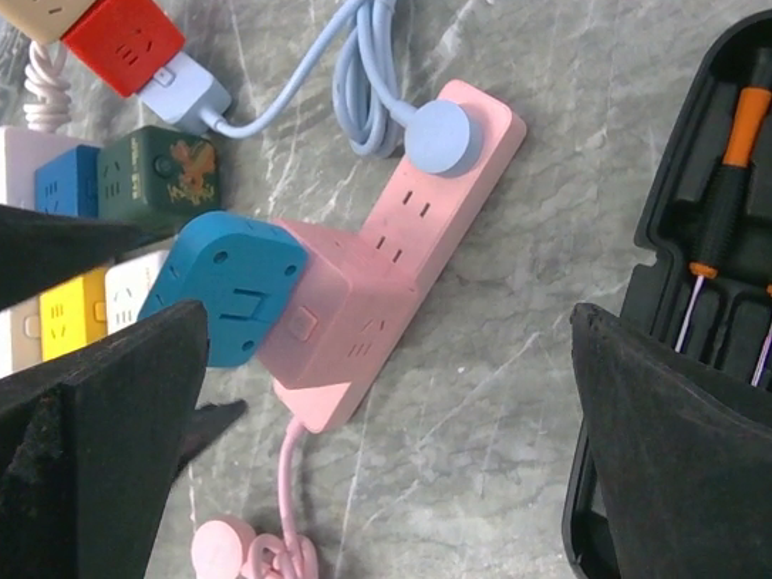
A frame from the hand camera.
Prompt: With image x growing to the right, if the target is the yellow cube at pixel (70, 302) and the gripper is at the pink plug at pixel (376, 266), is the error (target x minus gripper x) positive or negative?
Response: Negative.

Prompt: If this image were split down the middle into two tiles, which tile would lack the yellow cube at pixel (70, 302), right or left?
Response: Right.

